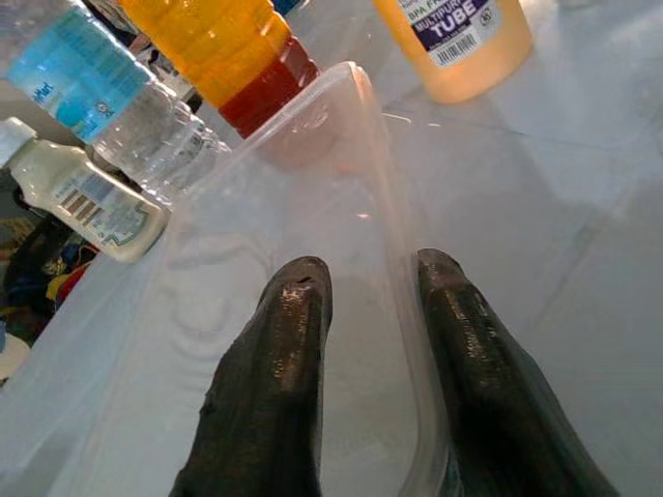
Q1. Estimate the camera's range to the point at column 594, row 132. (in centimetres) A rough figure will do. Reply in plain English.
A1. 13 cm from the camera.

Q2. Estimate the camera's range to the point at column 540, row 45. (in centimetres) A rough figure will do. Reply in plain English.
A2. 17 cm from the camera.

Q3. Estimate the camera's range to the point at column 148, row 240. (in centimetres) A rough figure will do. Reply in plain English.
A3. 37 cm from the camera.

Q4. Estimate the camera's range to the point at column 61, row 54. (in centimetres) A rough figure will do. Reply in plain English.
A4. 24 cm from the camera.

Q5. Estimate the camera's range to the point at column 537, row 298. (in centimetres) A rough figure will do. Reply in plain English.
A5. 11 cm from the camera.

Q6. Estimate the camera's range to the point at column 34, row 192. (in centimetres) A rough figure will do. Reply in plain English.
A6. 32 cm from the camera.

